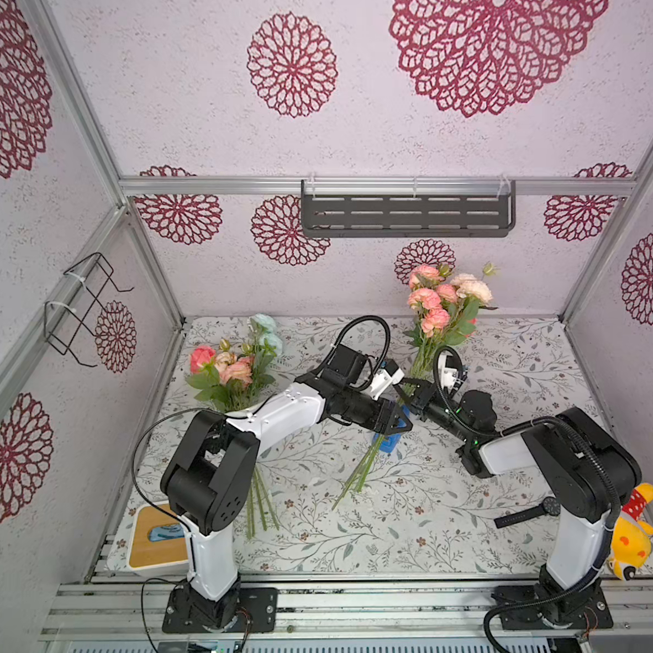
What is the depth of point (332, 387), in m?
0.697
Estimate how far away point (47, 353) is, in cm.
70.8
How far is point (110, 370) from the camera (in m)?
0.950
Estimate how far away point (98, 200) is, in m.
0.912
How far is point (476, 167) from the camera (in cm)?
93.8
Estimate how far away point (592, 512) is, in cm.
50.5
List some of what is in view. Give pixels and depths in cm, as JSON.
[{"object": "mixed pastel flower bouquet", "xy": [230, 377], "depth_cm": 100.9}]
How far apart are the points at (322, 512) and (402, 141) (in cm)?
81.4
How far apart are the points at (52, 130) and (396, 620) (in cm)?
109.9
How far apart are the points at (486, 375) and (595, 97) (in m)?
0.650
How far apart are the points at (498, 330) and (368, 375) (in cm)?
57.1
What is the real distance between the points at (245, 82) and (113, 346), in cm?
64.0
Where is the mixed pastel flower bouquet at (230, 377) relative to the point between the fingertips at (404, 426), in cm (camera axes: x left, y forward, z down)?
41.0, 14.4, -9.6
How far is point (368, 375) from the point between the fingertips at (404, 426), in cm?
14.3
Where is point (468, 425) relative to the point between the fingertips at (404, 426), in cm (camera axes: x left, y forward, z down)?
-10.3, -11.4, -2.1
